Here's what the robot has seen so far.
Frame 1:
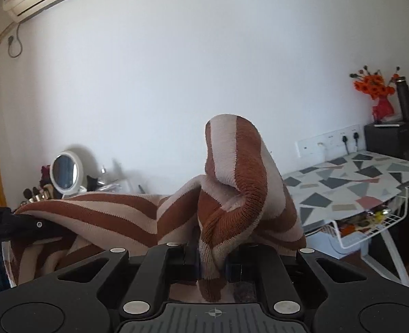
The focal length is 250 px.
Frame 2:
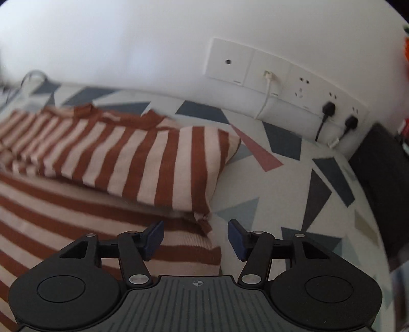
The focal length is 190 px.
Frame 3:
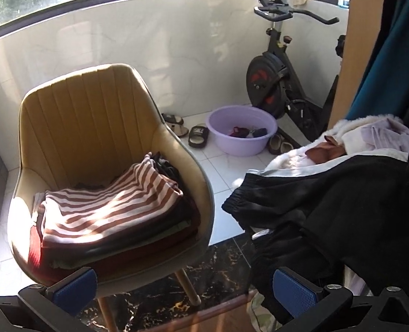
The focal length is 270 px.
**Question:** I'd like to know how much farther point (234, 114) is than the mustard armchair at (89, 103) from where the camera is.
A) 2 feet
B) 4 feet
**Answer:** B

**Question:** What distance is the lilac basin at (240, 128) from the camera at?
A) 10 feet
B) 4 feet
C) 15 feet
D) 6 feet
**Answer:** D

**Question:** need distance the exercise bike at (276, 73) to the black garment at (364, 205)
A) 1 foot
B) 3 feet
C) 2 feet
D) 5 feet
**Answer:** D

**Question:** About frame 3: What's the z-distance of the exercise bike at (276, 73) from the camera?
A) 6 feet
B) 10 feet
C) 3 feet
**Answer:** A

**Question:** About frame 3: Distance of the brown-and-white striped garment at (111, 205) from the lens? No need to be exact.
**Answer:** 2 feet

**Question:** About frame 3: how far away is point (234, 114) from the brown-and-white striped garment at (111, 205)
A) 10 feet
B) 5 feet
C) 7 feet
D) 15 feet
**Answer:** B

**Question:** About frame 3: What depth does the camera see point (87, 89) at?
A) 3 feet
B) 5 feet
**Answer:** A

